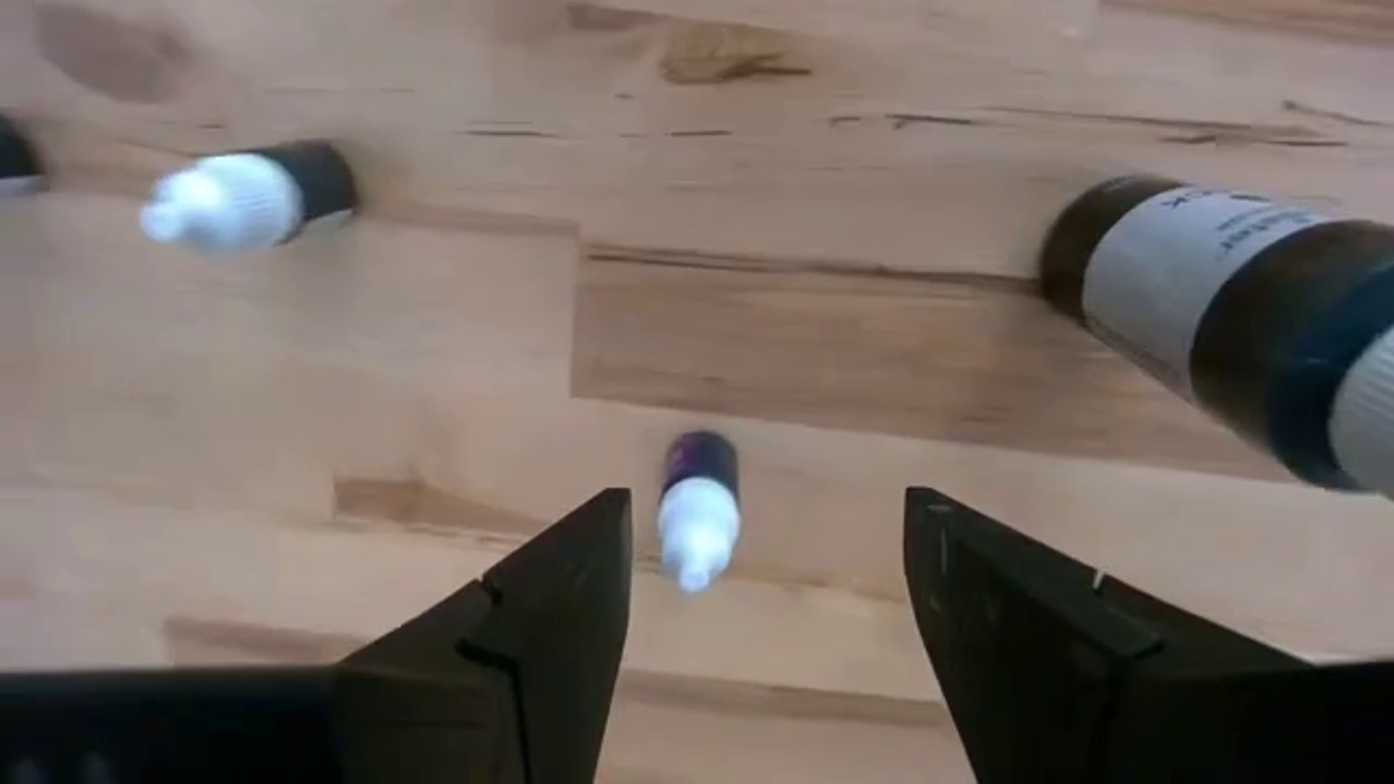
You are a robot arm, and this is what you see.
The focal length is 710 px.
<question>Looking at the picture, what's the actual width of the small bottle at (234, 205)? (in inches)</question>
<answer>0.7 inches</answer>
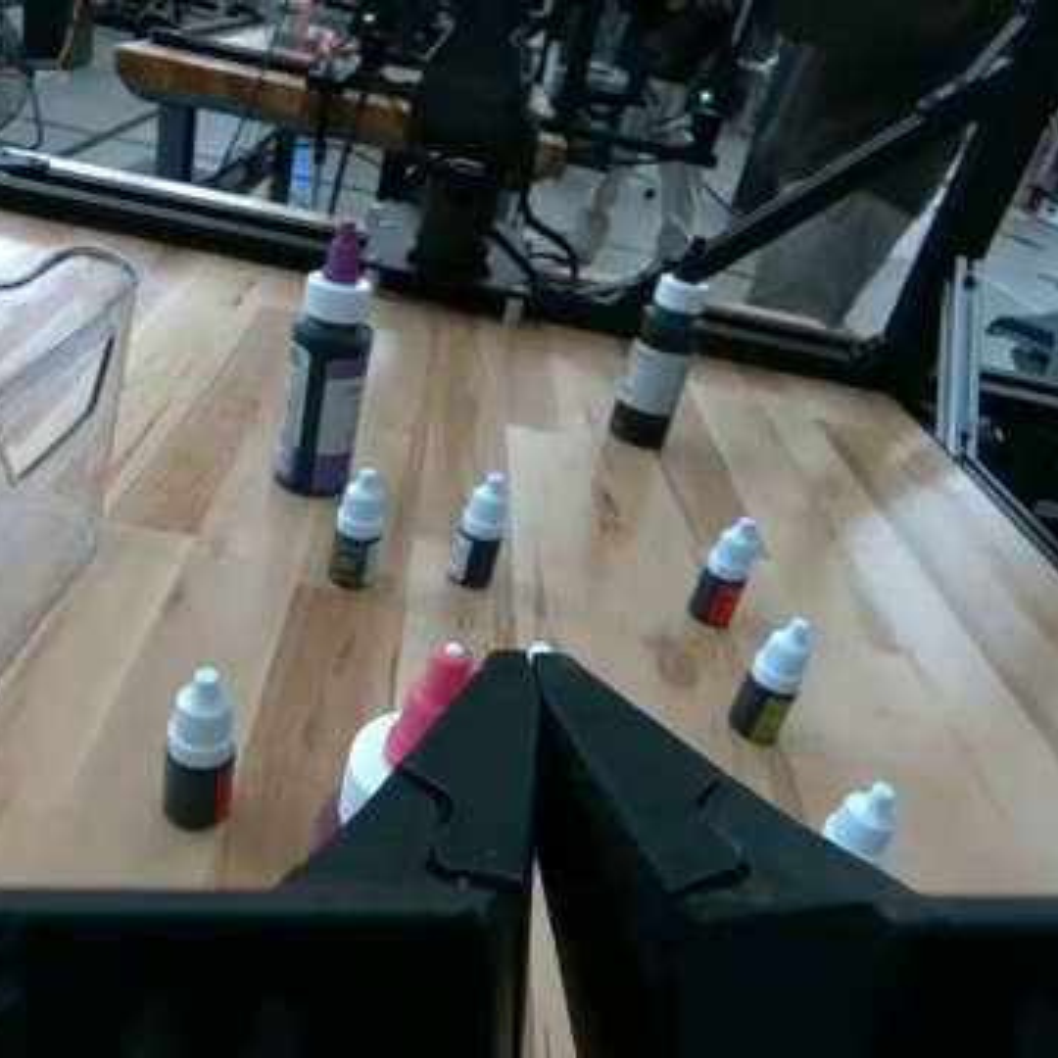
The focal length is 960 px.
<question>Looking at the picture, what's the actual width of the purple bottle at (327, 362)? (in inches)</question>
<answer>1.3 inches</answer>
